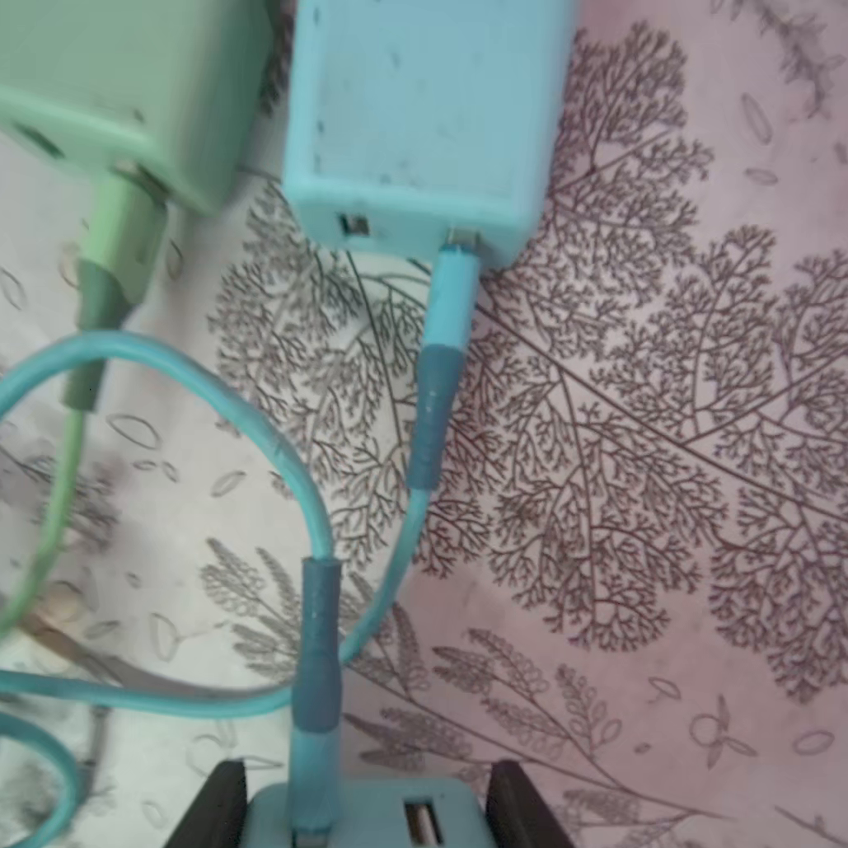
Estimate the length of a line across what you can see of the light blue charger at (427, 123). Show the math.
Actual size: about 4.0 cm
Opposite edges: (289, 110), (554, 136)
Apparent size = sqrt((554 - 289)^2 + (136 - 110)^2) = 266 px
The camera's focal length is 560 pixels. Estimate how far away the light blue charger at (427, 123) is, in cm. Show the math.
Depth = focal length * actual size / apparent size = 560 * 4.0 / 266 = 8.4 cm
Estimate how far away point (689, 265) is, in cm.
10.4
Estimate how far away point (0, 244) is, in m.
0.110
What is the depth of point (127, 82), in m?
0.083
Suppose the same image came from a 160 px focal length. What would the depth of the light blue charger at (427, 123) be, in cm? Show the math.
Depth = focal length * actual size / apparent size = 160 * 4.0 / 266 = 2.4 cm
